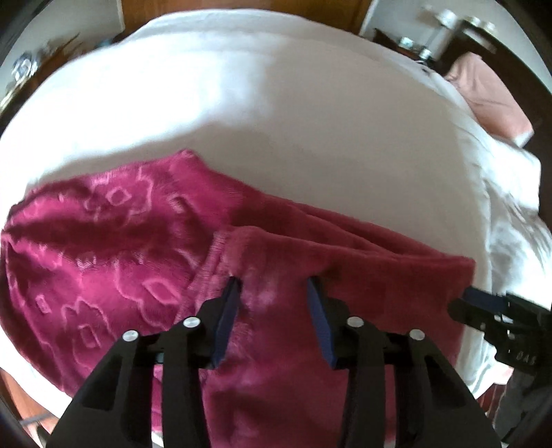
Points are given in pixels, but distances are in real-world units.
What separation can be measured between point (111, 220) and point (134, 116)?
18.1 cm

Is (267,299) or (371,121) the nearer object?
(267,299)

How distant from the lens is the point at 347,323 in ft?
0.256

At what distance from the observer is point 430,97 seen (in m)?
0.336

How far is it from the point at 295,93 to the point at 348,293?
0.283 meters

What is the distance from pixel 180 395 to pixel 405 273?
0.161 m

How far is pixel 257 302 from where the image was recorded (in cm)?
13.2

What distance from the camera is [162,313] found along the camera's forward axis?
0.452ft

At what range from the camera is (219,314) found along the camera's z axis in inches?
3.39

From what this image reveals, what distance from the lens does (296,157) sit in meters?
0.249

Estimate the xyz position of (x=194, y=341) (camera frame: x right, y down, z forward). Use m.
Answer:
(-0.032, 0.043, 0.071)

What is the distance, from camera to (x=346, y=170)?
0.829 ft

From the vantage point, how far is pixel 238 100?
0.258 m

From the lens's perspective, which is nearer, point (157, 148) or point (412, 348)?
point (412, 348)

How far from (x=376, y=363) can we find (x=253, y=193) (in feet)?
0.461

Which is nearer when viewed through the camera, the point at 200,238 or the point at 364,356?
the point at 364,356

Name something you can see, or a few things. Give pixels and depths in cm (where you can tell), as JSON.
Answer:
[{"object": "white bed", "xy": [276, 113], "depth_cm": 26.3}, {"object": "pink pillow", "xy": [489, 99]}]

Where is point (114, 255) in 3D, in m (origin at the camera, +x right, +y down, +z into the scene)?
(-0.135, 0.022, 0.142)
